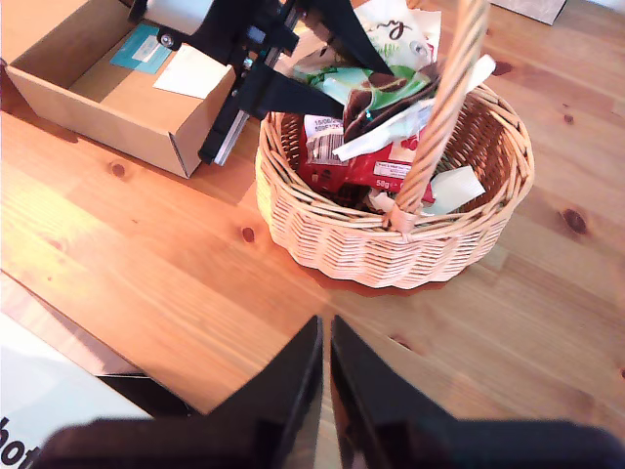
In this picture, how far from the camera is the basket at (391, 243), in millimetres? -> Somewhere near 309 mm.
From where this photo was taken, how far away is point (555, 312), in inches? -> Point (555, 312) sits about 15.9 in away.
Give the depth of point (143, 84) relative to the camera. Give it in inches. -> Somewhere near 20.5 in.
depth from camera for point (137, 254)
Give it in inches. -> 16.4 in from the camera.
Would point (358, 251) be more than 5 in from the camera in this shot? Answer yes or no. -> Yes
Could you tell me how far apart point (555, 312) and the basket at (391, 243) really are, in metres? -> That's roughly 0.201 m.
